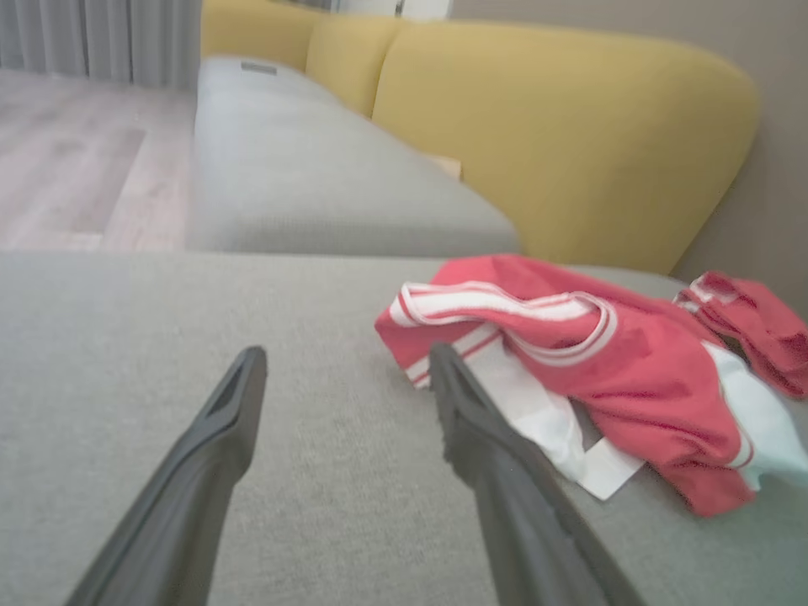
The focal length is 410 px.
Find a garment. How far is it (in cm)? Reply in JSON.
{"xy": [605, 342], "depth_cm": 25.8}
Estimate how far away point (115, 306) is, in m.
0.293
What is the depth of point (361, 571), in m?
0.178
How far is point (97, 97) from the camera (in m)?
2.507
